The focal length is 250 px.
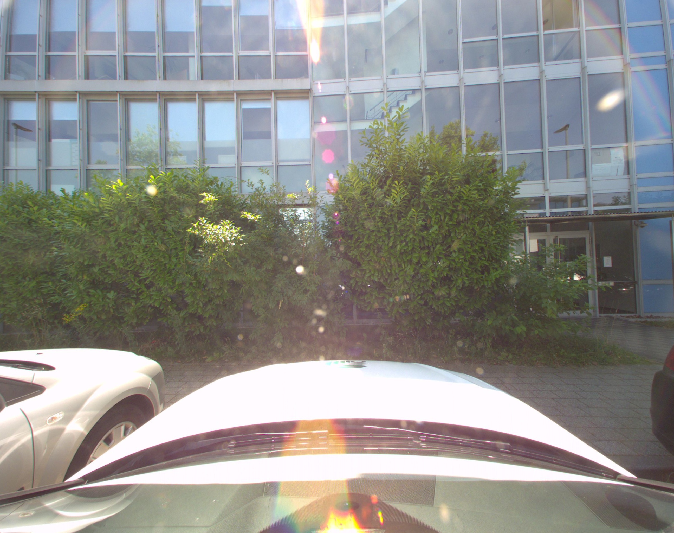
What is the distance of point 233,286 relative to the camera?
4522 mm

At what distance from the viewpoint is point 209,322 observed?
448cm

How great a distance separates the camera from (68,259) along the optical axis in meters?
4.56

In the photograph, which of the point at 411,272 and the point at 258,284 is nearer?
the point at 258,284

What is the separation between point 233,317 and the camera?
4.02m

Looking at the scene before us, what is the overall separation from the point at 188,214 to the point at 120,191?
1.15m

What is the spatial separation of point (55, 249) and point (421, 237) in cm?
642

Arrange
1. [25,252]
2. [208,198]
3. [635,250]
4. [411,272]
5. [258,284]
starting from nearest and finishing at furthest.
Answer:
1. [258,284]
2. [411,272]
3. [208,198]
4. [25,252]
5. [635,250]

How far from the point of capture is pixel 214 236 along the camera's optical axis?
3343 mm

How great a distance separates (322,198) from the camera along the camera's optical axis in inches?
152

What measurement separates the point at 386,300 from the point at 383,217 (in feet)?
4.24

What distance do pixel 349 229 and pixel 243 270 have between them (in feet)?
5.68

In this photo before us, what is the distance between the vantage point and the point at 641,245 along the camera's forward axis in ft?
24.8

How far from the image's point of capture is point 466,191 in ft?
12.4

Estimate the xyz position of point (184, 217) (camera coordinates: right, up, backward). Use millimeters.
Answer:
(-2547, 752, -4091)

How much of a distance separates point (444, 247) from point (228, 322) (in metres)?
3.61

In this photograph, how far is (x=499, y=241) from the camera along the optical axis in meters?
4.05

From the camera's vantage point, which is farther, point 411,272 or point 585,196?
point 585,196

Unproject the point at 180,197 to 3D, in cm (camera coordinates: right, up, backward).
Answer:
(-262, 108, -409)

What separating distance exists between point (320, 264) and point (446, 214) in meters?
2.06

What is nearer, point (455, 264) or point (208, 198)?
point (455, 264)

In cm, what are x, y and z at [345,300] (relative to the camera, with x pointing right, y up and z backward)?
(6, -60, -431)

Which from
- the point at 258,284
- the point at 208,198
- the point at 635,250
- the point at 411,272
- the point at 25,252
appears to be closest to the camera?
the point at 258,284
